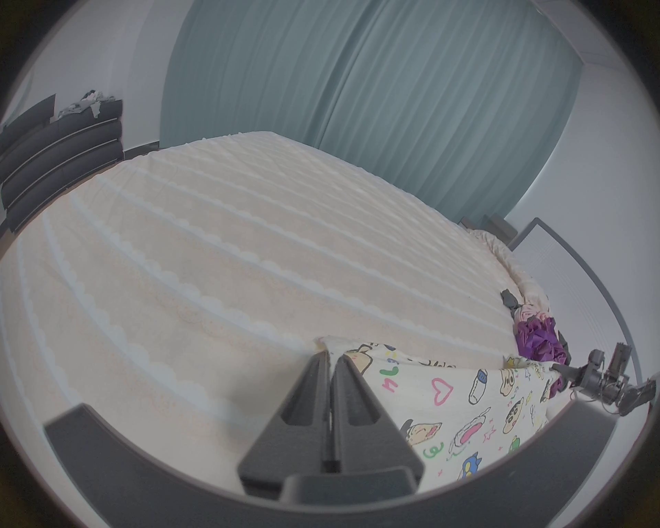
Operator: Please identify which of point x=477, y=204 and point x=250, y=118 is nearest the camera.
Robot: Point x=250, y=118.
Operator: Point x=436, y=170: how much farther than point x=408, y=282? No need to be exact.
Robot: Approximately 0.78 m.
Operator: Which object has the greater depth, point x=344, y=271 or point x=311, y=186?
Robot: Point x=311, y=186.
